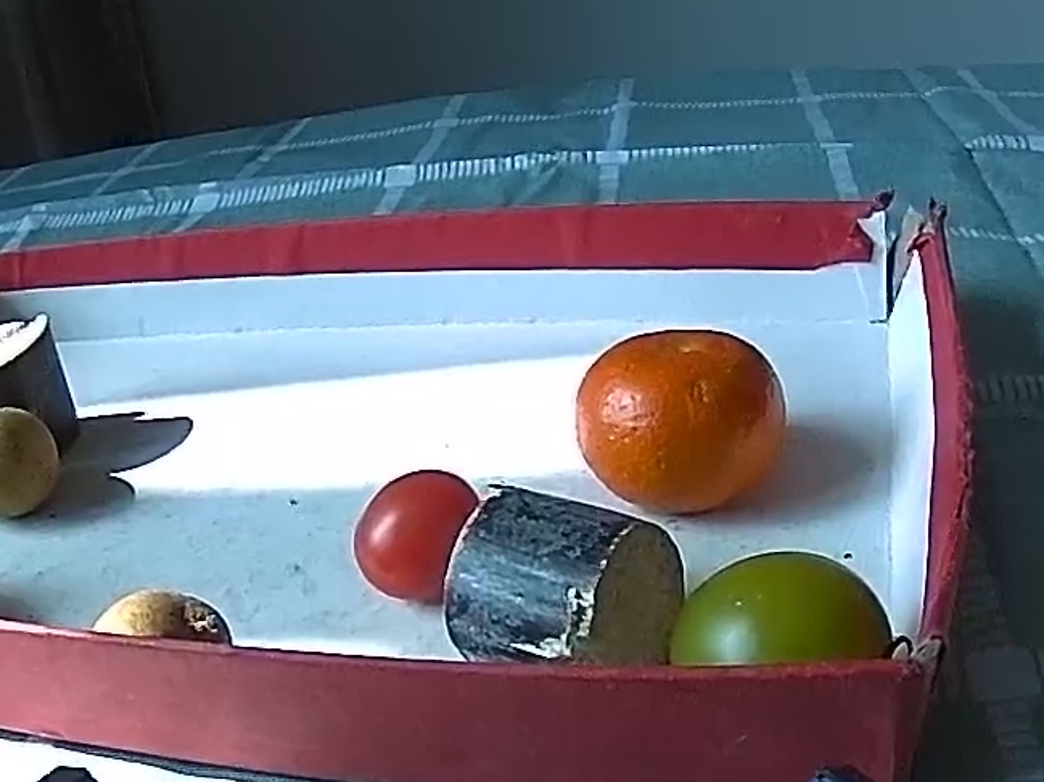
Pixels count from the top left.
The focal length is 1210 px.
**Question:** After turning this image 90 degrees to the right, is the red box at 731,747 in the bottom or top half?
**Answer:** bottom

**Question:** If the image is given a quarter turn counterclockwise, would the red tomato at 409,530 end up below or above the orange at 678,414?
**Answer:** below

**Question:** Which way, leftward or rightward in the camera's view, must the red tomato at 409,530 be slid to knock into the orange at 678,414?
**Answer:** rightward

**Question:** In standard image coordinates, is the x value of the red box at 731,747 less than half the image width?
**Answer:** no

